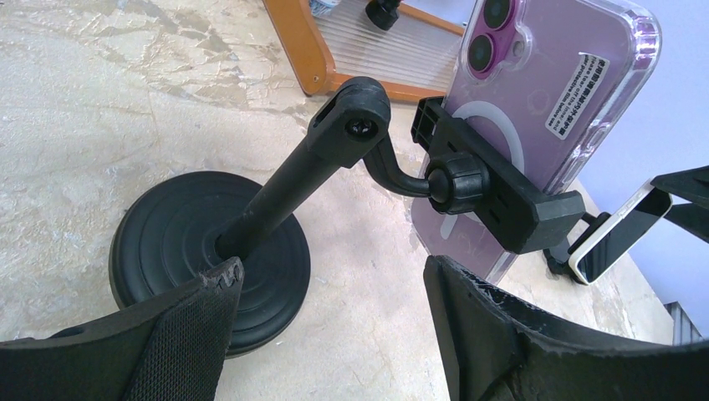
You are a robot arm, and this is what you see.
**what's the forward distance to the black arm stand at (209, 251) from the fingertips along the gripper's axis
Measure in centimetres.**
Approx. 3.2 centimetres.

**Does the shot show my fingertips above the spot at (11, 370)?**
Yes.

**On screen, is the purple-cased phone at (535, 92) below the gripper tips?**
No.

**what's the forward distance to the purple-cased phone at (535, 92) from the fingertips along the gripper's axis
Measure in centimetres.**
Approx. 3.6 centimetres.

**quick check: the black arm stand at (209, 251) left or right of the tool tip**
Easy: left.

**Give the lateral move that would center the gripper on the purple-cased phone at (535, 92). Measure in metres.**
Roughly 0.072 metres right for the purple-cased phone at (535, 92).

